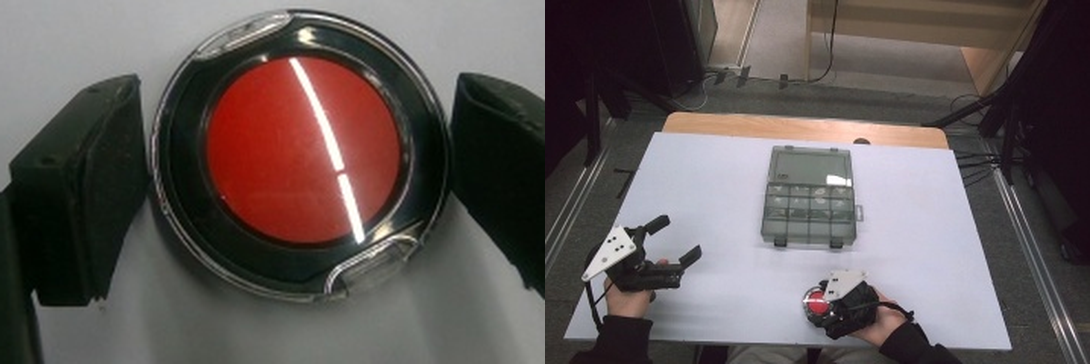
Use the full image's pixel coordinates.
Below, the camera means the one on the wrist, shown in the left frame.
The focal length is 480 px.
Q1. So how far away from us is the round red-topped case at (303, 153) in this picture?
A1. 8.9 cm

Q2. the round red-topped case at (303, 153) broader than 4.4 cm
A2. yes

